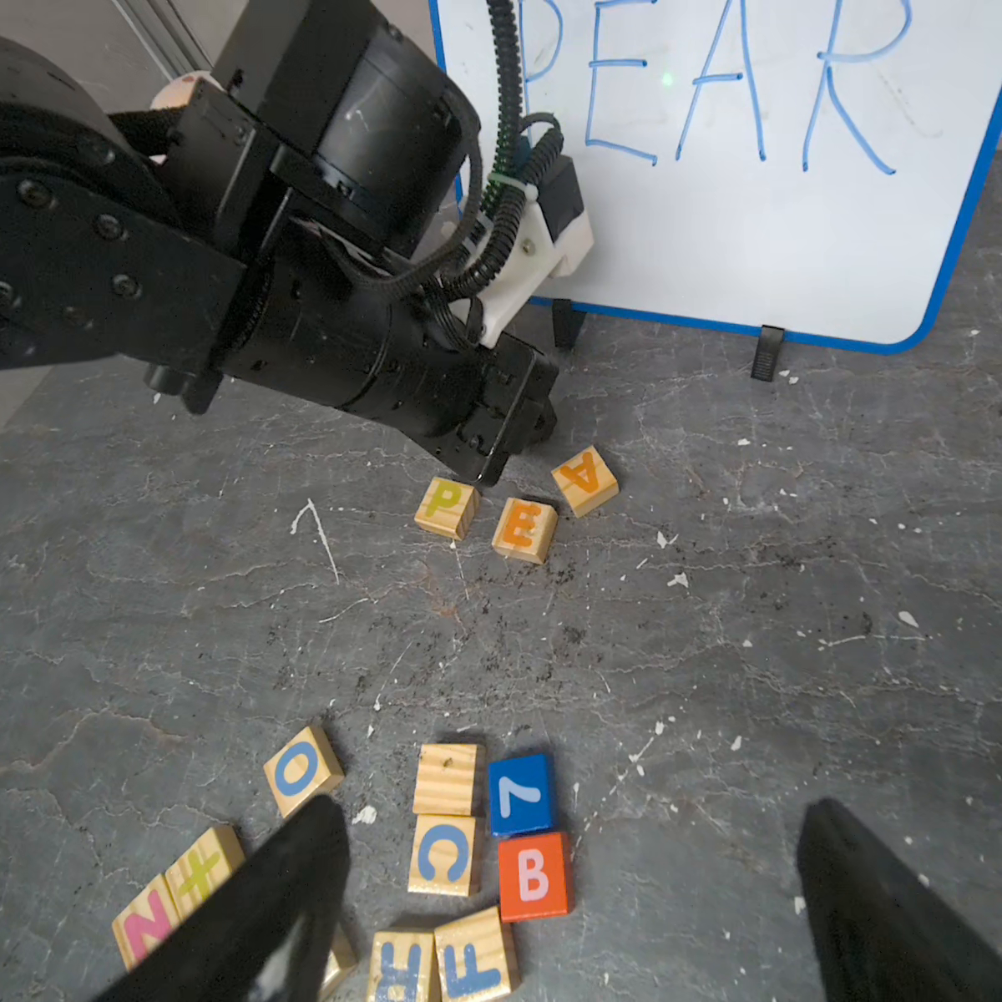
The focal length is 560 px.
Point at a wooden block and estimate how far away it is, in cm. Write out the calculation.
Pixel: (478, 969)
Opposite edges: (439, 962), (514, 950)
Apparent size = sqrt((514 - 439)^2 + (962 - 950)^2) = 76 px
Real size ≈ 3.3 cm
Depth = focal length * real size / apparent size = 560 * 3.3 / 76 = 24.3 cm
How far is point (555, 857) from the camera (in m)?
0.247
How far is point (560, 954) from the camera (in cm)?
24.4
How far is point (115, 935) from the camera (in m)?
0.272
